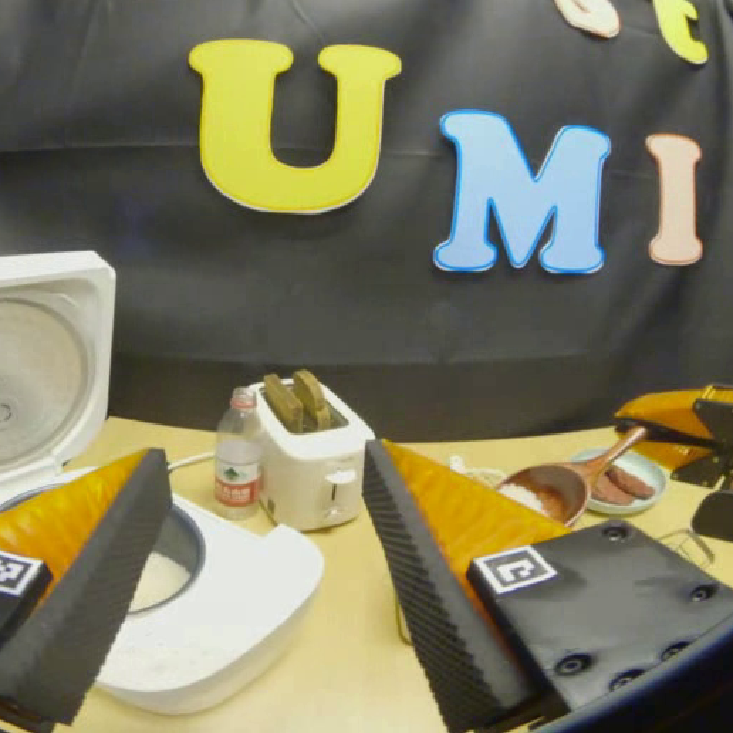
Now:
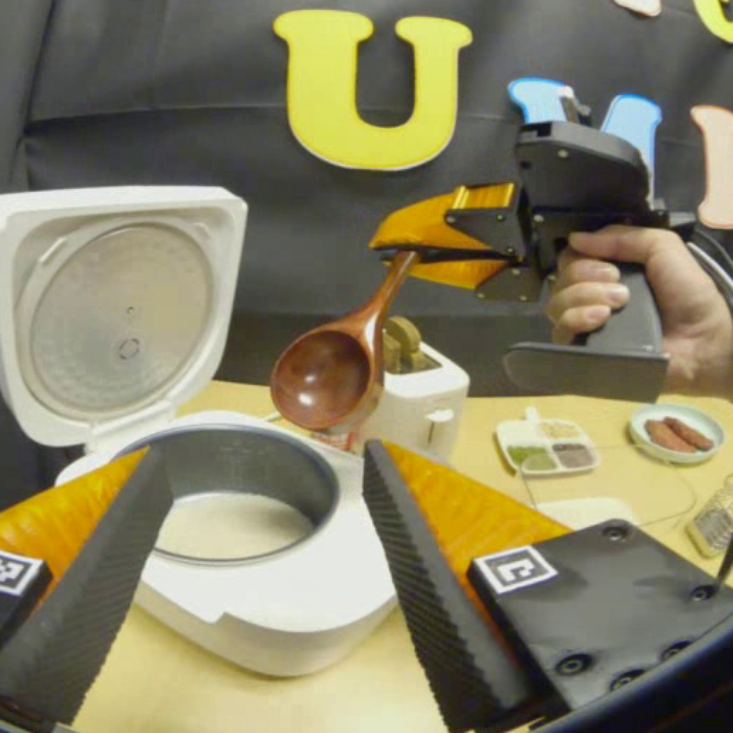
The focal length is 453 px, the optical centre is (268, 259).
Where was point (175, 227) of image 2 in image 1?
[34, 301]
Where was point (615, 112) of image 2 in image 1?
[559, 145]
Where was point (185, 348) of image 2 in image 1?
[63, 411]
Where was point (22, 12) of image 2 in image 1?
out of view
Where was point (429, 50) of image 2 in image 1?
[353, 82]
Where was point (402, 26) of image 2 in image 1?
[326, 56]
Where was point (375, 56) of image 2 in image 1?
[295, 89]
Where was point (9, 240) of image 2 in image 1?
out of view
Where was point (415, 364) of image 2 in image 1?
[320, 422]
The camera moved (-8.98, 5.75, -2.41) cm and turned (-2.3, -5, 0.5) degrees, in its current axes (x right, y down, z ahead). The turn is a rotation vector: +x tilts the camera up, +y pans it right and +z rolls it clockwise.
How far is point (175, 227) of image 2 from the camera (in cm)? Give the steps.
Same point in image 1: (34, 301)
Lens distortion: too large to triangulate
Depth by eye ≈ 39.1 cm
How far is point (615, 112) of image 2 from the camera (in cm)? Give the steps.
Same point in image 1: (559, 145)
Lens distortion: too large to triangulate
Depth by eye ≈ 66.0 cm
